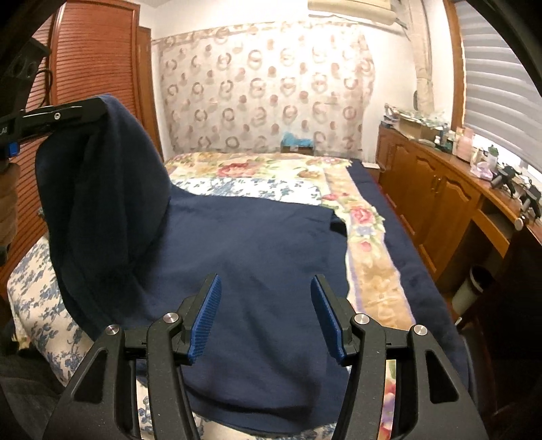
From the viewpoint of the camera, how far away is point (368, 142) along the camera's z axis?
191.1cm

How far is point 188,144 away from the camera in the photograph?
218.3 cm

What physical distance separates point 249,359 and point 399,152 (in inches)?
74.05

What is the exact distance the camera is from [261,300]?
0.188 metres

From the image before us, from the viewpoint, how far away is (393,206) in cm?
162.6

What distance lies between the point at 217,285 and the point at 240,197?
10.76 inches

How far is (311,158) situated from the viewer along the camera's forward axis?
4.646 feet

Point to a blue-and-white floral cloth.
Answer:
(34, 287)

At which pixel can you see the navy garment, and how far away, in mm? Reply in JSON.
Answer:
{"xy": [257, 244], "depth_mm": 262}

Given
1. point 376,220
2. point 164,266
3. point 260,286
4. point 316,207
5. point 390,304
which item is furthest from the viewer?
point 376,220

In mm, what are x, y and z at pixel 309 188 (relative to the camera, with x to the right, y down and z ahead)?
(90, -74, 420)

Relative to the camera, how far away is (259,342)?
15.2 centimetres

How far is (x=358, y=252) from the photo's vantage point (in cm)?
63.8

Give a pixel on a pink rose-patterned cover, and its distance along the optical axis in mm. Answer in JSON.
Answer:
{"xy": [257, 166], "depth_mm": 1347}

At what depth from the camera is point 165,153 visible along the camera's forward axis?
2264mm

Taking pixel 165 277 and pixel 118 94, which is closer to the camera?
pixel 165 277

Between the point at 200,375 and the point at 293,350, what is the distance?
0.248ft

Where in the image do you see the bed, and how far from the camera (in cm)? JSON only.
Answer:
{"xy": [369, 270], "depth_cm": 56.8}

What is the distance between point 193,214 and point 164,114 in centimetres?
231.7

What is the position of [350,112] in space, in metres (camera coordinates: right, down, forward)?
(0.846, -1.112, 1.742)

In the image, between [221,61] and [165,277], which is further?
[221,61]
